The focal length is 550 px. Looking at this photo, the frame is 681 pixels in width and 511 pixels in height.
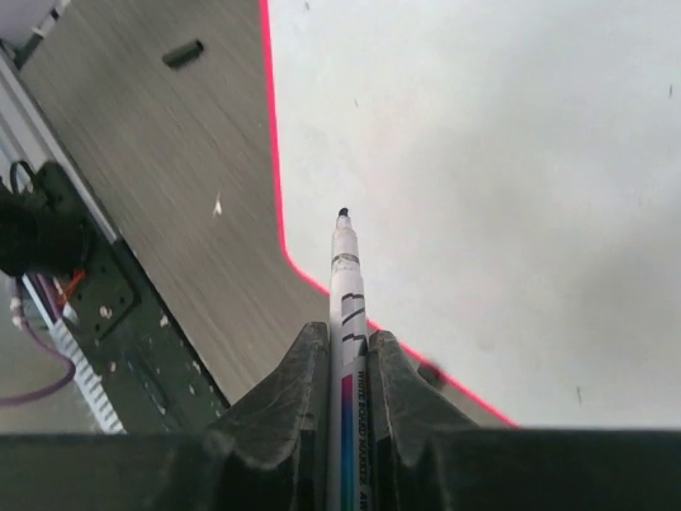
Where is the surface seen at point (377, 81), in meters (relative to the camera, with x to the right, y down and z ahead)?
(0.018, -0.084, 0.269)

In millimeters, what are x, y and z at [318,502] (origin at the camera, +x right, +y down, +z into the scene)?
(-4, 45, 98)

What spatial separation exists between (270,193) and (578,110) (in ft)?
1.034

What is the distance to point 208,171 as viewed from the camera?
515 mm

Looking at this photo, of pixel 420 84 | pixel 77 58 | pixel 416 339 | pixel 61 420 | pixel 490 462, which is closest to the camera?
pixel 490 462

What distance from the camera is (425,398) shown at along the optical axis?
0.093 metres

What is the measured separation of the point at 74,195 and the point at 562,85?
514mm

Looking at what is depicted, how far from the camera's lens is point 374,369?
11.3 centimetres

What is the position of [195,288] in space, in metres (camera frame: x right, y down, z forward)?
(-0.131, 0.031, 0.506)

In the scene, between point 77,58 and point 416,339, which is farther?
point 77,58

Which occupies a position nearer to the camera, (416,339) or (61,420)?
(416,339)

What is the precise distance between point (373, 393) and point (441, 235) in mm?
197

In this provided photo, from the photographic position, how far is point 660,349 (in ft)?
0.787

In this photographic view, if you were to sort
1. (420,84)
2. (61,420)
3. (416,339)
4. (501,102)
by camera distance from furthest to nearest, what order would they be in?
(61,420) > (416,339) > (420,84) > (501,102)

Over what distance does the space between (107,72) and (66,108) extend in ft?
0.210

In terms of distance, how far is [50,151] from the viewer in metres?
0.605

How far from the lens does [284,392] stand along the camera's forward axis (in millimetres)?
97

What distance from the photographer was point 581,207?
0.229 metres

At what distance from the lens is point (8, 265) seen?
47.7 cm

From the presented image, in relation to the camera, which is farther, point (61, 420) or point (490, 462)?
point (61, 420)

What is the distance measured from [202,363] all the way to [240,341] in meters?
0.048

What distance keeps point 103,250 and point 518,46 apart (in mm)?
458

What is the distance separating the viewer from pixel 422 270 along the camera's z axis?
1.077 ft
